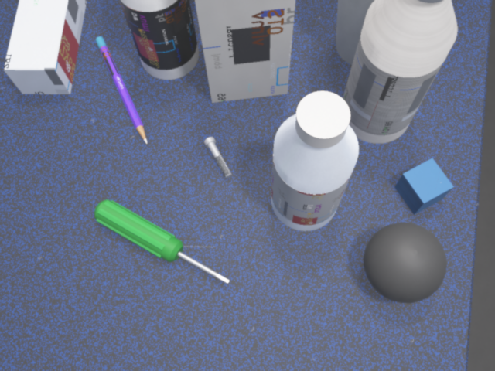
[request] In three-dimensional space, how far apart are the ball at <404, 262> and the screwdriver at <145, 234>?
a: 10.7 centimetres
b: 18.8 centimetres
c: 6.1 centimetres
[reply] b: 18.8 centimetres
[request] In three-dimensional space, how far apart are the bolt at <217, 156> and the surface at <413, 212>?
a: 16.2 centimetres
b: 49.4 centimetres
c: 28.3 centimetres
d: 9.3 centimetres
[reply] a: 16.2 centimetres
[request] In three-dimensional space, how far apart are the cube at <423, 186> and the surface at <288, 113>?
a: 12.9 centimetres
b: 6.8 centimetres
c: 3.6 centimetres
[reply] a: 12.9 centimetres
[request] In three-dimensional space, how far apart are the surface at <201, 53> and the surface at <66, 66>?
a: 11.8 centimetres
b: 8.1 centimetres
[reply] a: 11.8 centimetres
[request] In three-dimensional space, how far apart are the surface at <8, 8> and the surface at <130, 163>?
a: 10.5 centimetres
b: 41.5 centimetres
c: 20.8 centimetres
[reply] c: 20.8 centimetres
[request] So how far away from us is the bolt at <217, 156> in this picture?
a: 90.2 centimetres
b: 43.0 centimetres
[reply] b: 43.0 centimetres
[request] What's the distance to the ball at <404, 262> from the camera position?
a: 68.5 centimetres
b: 48.6 centimetres
c: 34.5 centimetres
[reply] c: 34.5 centimetres
